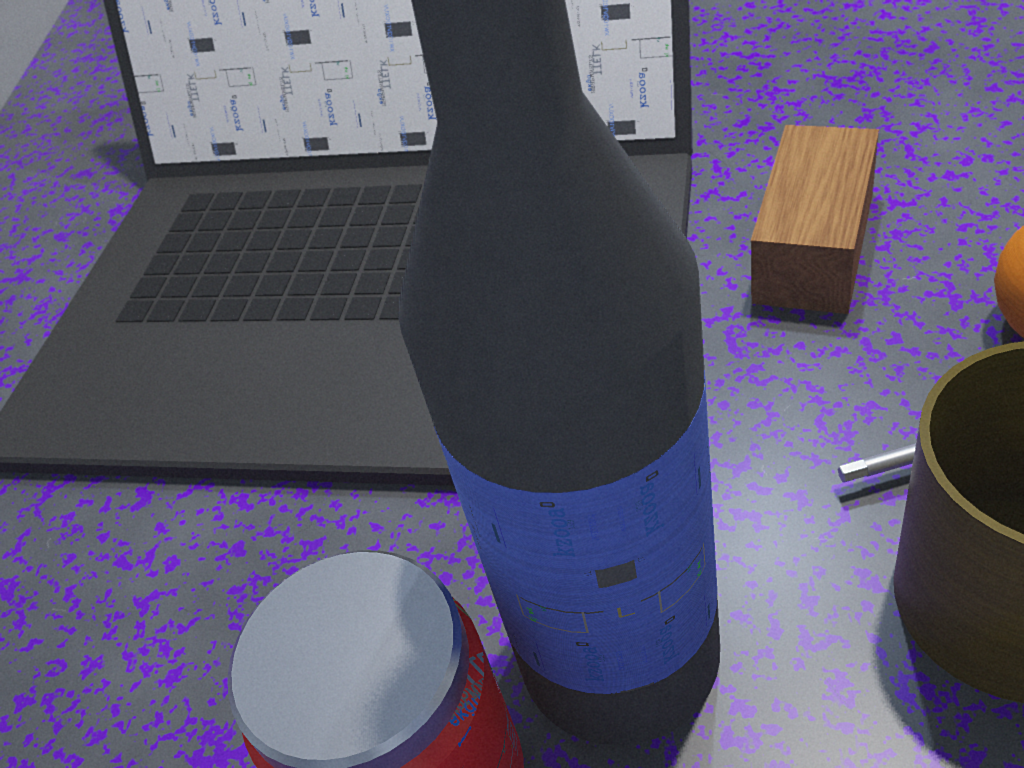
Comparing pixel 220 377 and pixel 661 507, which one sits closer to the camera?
pixel 661 507

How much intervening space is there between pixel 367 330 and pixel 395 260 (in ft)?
0.175

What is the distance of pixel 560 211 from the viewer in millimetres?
219

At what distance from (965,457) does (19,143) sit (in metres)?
0.663

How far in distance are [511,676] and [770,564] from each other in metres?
0.110

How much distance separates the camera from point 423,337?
24.6 centimetres

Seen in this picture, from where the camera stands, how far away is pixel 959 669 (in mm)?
359

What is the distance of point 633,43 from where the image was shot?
22.02 inches

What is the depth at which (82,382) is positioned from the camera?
21.08 inches

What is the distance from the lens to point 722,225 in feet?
1.805

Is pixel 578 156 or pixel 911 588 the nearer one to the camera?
pixel 578 156

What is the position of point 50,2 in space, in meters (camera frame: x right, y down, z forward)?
(-0.959, -0.792, 2.159)

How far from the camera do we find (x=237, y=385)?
51.4 cm

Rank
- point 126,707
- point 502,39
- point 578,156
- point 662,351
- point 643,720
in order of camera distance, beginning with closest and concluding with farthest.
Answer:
point 502,39 < point 578,156 < point 662,351 < point 643,720 < point 126,707

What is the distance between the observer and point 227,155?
2.098ft

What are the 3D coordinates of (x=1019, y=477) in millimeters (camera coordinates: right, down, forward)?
(192, 35, 393)

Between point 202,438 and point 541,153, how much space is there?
326 millimetres
